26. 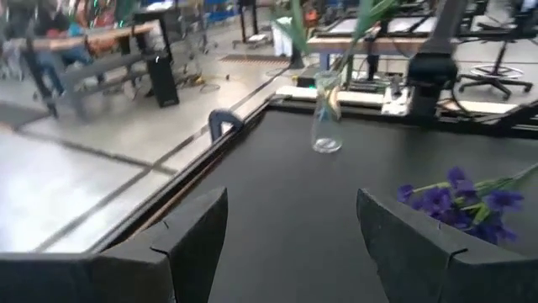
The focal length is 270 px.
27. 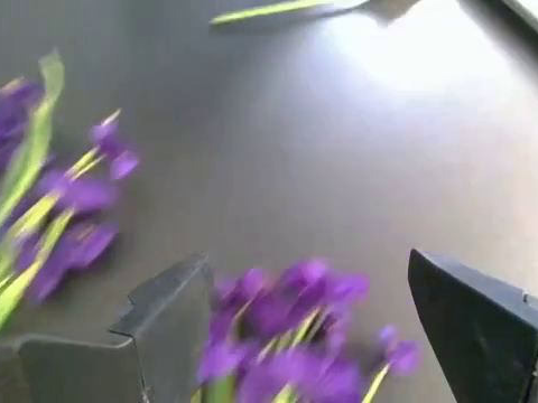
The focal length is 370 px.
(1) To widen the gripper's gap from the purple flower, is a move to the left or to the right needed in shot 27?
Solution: right
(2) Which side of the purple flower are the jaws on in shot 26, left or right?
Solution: left
